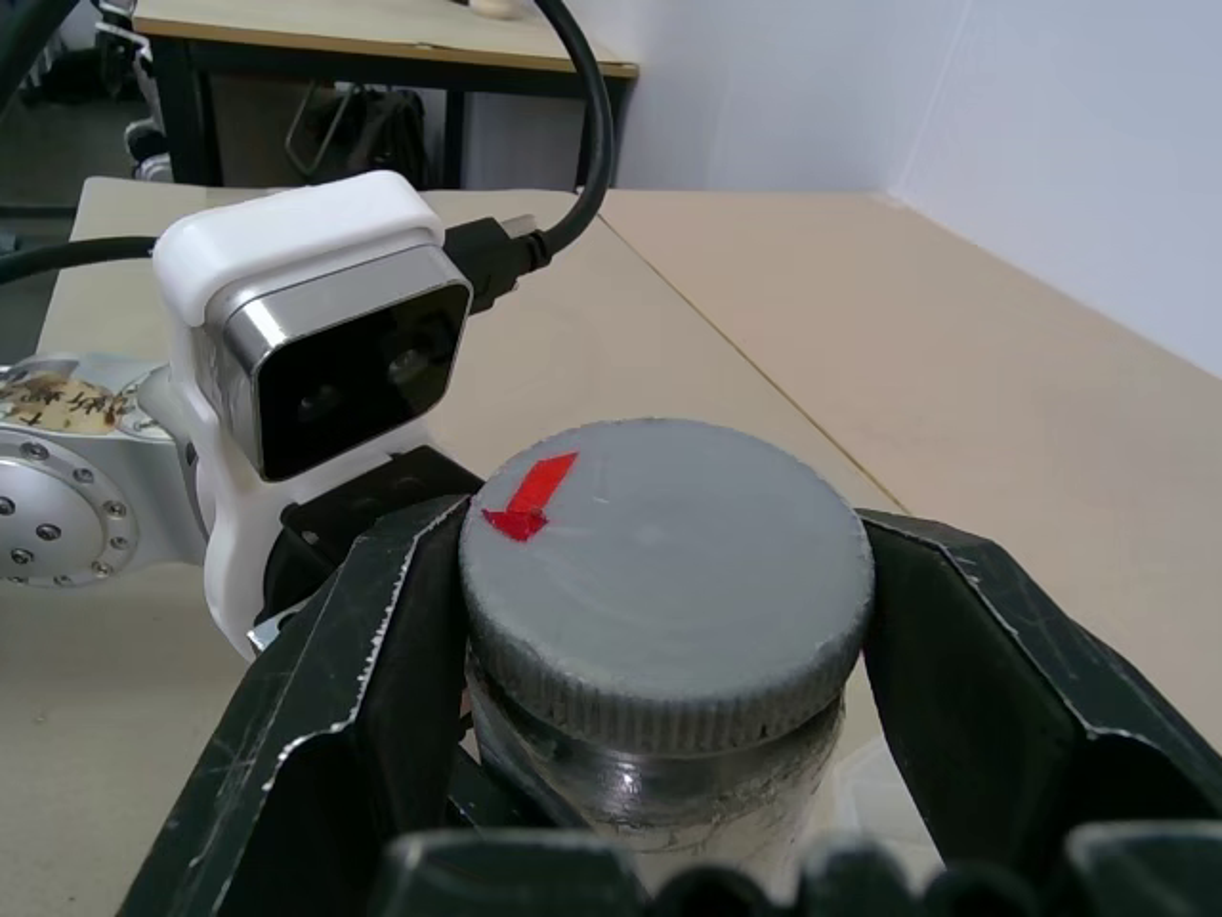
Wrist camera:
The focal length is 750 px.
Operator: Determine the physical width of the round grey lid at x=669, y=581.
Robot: Roughly 0.04 metres.
